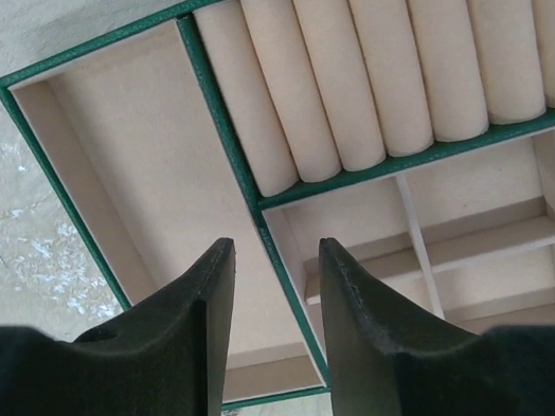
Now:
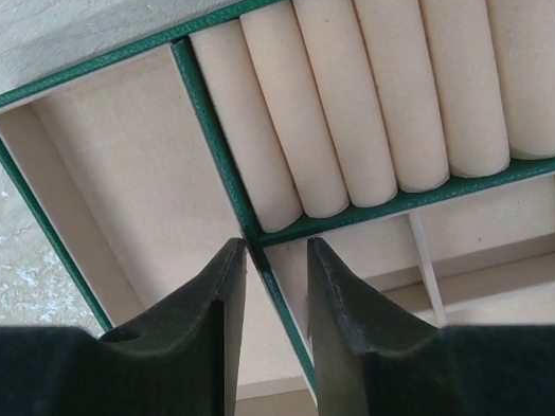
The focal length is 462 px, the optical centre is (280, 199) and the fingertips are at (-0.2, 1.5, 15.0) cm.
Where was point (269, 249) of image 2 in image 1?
[267, 211]
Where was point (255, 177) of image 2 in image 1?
[254, 143]
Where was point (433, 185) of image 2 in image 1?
[418, 149]
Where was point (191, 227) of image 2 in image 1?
[195, 197]
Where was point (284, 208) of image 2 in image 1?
[281, 172]
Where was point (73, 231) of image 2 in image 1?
[87, 203]
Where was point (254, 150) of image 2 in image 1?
[253, 118]
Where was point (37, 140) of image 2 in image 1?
[53, 115]
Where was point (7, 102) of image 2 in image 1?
[28, 75]
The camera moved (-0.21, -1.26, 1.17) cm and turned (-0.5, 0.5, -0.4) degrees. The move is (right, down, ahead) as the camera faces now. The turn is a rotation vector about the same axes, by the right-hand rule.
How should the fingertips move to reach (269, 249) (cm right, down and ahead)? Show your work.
In image 1: (267, 211)
Lens distortion: small
Without the rotation = (267, 211) rotated by (0.5, -0.5, 0.4) degrees = (263, 207)
Disparity in y = 207 - 249 = -42 px
Pixels from centre = 207 - 199 = 8 px
Depth = (focal length × move down - pixels from centre × move ahead) / disparity = (462 × (-1.26) - 8 × 1.17) / (-42) = (-582.12 - 9.36) / (-42) = -591.48 / (-42) = 14.1 cm
Right of the camera = (x - centre x) × depth / focal length = (269 - 280) × 14.1 / 462 = -0.3 cm
Down from the camera = (y - centre y) × depth / focal length = (249 - 199) × 14.1 / 462 = 1.5 cm
Offset = (right, down, depth) - fingertips = (-0.3, 1.5, 14.1) - (-0.2, 1.5, 15.0) = (-0.1, 0.0, -0.9) cm
Is that point where the fingertips would close? yes
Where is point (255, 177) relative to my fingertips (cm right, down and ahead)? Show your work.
In image 1: (254, 143)
Lens distortion: small
Without the rotation = (254, 143) rotated by (0.5, -0.5, 0.4) degrees = (250, 139)
Disparity in y = 139 - 177 = -38 px
Pixels from centre = 139 - 199 = -60 px
Depth = (focal length × move down - pixels from centre × move ahead) / disparity = (462 × (-1.26) - (-60) × 1.17) / (-38) = (-582.12 - (-70.2)) / (-38) = -511.92 / (-38) = 13.5 cm
Right of the camera = (x - centre x) × depth / focal length = (255 - 280) × 13.5 / 462 = -0.7 cm
Down from the camera = (y - centre y) × depth / focal length = (177 - 199) × 13.5 / 462 = -0.6 cm
Offset = (right, down, depth) - fingertips = (-0.7, -0.6, 13.5) - (-0.2, 1.5, 15.0) = (-0.5, -2.1, -1.5) cm
Is that point where the fingertips would close? no
